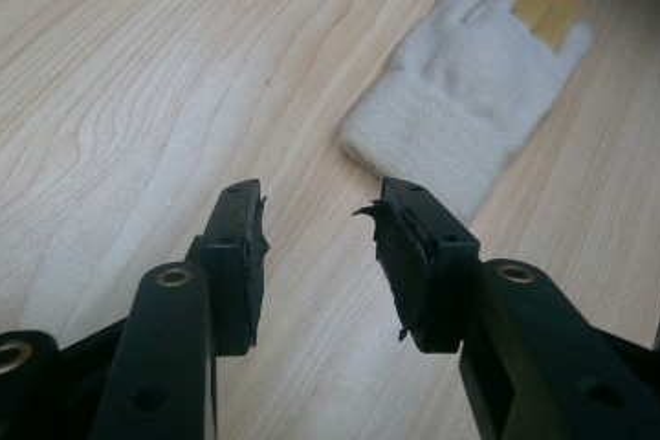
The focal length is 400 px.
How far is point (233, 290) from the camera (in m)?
0.078
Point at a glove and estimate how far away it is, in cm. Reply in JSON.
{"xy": [437, 129], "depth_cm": 19.2}
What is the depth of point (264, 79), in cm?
20.3
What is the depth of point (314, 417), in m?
0.156
